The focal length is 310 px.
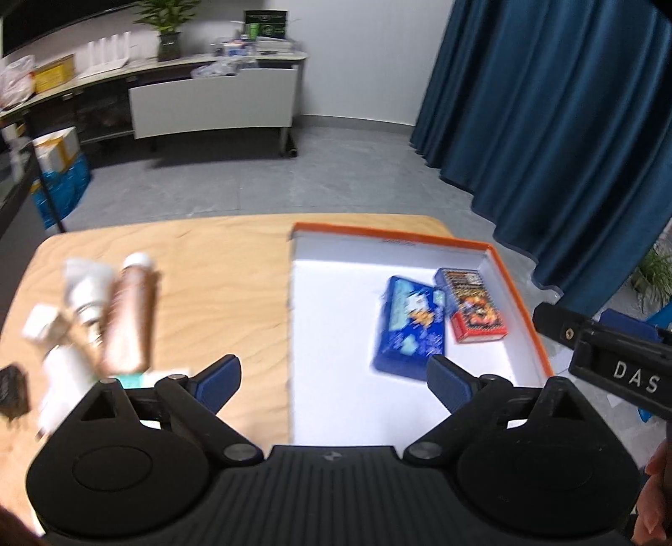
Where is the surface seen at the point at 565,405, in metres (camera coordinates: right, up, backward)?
(0.073, -0.037, -0.074)

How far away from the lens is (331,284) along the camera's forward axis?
1.044 ft

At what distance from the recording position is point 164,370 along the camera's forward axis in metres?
0.23

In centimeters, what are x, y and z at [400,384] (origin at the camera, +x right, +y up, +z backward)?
(5.7, -8.3, -25.8)

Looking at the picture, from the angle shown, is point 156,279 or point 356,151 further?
point 356,151

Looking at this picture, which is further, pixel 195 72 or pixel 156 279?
pixel 195 72

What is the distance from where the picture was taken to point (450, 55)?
112.2 cm

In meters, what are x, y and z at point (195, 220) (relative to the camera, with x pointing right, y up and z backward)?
(-0.172, 0.083, -0.354)

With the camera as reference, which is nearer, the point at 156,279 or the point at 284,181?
the point at 156,279

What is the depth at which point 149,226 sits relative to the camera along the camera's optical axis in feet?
1.10

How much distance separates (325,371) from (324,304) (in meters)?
0.07

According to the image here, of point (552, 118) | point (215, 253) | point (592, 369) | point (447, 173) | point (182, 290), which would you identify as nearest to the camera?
point (592, 369)

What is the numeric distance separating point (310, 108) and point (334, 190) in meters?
0.68

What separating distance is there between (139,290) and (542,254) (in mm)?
1266

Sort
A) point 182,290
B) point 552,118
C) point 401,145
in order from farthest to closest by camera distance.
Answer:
point 401,145 > point 552,118 > point 182,290

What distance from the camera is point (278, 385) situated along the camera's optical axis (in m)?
0.24

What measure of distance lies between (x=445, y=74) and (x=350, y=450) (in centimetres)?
165.3

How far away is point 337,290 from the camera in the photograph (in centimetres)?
31.4

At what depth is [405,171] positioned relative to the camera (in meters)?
1.39

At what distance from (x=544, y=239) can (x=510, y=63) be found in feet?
2.44

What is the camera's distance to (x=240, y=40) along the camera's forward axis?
97.9 cm

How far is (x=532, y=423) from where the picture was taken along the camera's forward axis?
0.202ft

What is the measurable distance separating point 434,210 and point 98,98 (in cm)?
148.6
